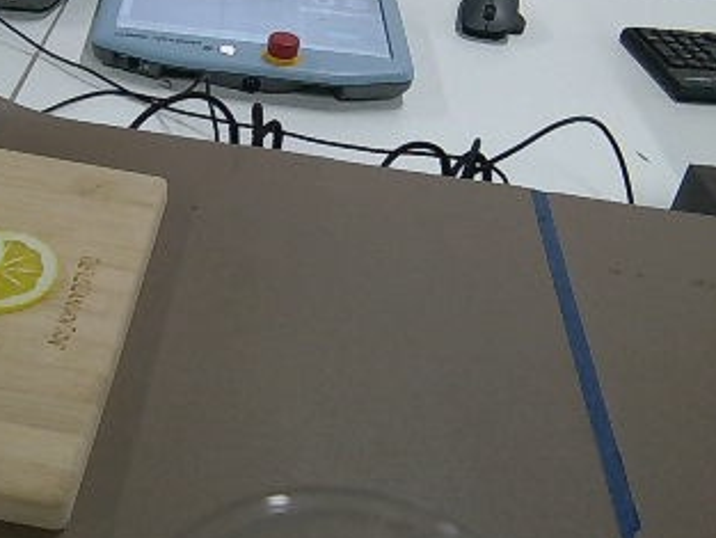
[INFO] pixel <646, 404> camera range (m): 0.56
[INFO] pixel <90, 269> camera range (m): 0.52
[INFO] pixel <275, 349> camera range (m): 0.53
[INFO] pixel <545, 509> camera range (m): 0.49
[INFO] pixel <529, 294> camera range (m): 0.61
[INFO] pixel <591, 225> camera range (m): 0.68
